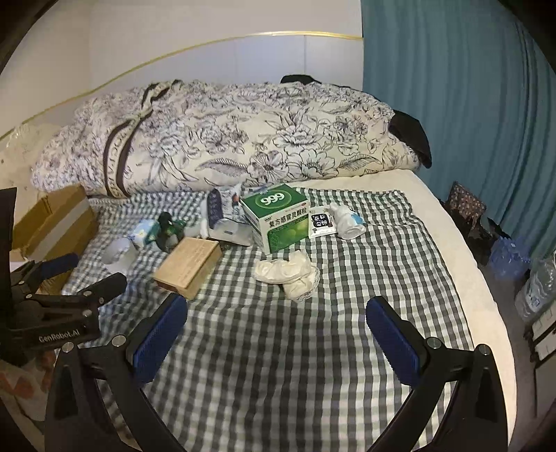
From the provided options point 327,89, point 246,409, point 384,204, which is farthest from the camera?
point 327,89

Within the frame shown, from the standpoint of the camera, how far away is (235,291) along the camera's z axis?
0.300 metres

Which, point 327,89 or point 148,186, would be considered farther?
point 327,89

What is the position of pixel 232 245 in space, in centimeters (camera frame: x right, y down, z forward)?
(-8.2, 2.1, 38.1)

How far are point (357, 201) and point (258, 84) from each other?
60.9 cm

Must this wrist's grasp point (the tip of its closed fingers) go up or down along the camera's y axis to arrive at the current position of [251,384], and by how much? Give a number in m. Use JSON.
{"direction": "down", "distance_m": 0.131}

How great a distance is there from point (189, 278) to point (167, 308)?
0.219 m

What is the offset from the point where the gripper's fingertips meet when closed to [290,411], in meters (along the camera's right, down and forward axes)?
(0.012, 0.148, 0.036)

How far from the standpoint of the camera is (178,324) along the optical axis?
88mm

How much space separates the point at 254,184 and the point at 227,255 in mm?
236

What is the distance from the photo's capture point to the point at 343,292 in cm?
28.6

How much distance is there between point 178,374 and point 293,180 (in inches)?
19.08

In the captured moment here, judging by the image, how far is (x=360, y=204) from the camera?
442 millimetres

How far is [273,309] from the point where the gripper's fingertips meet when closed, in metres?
0.158

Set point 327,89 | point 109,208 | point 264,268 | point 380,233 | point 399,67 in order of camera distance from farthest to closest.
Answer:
point 399,67, point 327,89, point 109,208, point 380,233, point 264,268

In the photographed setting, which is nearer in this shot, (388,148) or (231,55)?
(388,148)

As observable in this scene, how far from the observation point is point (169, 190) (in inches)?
20.51

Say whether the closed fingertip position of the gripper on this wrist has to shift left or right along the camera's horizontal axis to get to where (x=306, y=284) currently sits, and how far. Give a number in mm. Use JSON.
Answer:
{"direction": "right", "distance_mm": 37}

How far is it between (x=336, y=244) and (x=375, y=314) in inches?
10.85

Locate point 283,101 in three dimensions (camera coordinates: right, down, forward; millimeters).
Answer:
(18, -425, 600)

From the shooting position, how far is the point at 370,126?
57.1 centimetres

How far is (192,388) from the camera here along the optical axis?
0.187 m

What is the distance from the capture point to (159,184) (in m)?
0.509

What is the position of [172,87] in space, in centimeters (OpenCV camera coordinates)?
(-48.4, -66.8, 72.2)

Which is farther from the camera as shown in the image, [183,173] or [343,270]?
[183,173]

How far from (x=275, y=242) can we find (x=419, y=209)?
352 millimetres

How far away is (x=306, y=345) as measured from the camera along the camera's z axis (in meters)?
0.233
